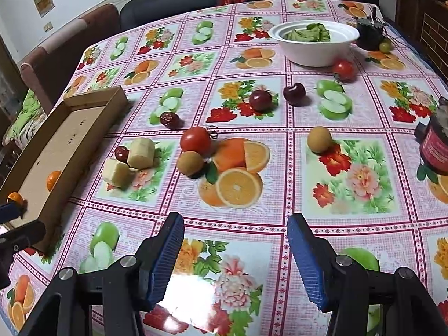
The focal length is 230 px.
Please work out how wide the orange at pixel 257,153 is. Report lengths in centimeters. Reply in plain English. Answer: The orange at pixel 257,153 is approximately 2.7 centimeters in width.
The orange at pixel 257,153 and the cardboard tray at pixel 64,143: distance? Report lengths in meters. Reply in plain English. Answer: The 3D distance between the orange at pixel 257,153 and the cardboard tray at pixel 64,143 comes to 0.357 meters.
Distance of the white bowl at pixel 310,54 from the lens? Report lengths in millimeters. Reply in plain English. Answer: In this image, the depth of the white bowl at pixel 310,54 is roughly 290 millimeters.
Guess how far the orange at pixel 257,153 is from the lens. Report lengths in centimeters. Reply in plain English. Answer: The range from the camera to the orange at pixel 257,153 is 24.4 centimeters.
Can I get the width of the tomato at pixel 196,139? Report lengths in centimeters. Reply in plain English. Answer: The physical width of the tomato at pixel 196,139 comes out to 3.4 centimeters.
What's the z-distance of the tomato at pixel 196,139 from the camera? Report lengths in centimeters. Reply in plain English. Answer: Measured from the camera, the tomato at pixel 196,139 is 24.3 centimeters away.
